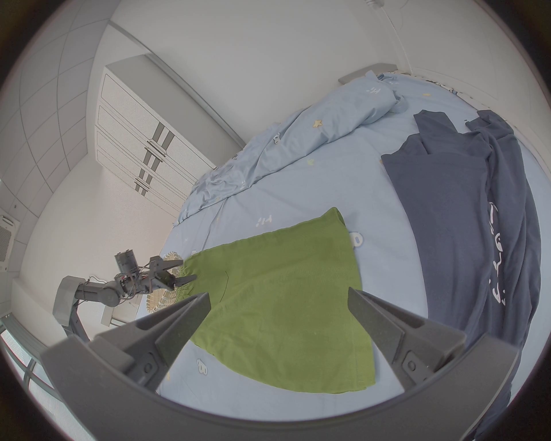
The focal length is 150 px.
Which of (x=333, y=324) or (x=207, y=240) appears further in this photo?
(x=207, y=240)

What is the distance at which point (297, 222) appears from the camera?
1.071 feet

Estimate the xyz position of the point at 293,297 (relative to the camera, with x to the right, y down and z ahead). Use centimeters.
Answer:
(2.9, 11.5, 21.1)

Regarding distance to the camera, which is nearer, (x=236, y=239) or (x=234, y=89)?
(x=236, y=239)

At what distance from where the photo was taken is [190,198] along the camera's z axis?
1.009 m

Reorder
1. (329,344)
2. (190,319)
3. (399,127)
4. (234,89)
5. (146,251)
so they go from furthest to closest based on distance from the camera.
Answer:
(146,251), (234,89), (399,127), (329,344), (190,319)

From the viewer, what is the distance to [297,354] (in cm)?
15.5

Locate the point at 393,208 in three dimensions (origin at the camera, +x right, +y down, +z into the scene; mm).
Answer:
(196, -21, 205)

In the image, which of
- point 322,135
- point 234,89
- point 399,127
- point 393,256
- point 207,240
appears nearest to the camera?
point 393,256

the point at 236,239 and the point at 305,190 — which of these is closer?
the point at 305,190

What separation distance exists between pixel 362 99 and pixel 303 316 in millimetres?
582

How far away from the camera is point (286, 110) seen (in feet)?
3.913

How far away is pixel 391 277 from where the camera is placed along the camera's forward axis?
16.1cm

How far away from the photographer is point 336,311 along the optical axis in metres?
0.171

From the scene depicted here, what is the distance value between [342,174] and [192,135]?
1.342 m

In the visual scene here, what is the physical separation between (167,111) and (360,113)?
143.3cm

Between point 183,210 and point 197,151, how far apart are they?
0.538 m

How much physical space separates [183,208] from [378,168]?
4.179ft

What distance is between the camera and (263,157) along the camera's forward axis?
549mm

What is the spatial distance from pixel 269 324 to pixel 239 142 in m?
1.747

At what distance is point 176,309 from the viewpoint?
63 millimetres

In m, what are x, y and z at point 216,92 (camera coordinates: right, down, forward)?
(-0.559, -1.241, 1.097)

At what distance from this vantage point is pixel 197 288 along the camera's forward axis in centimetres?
37.3
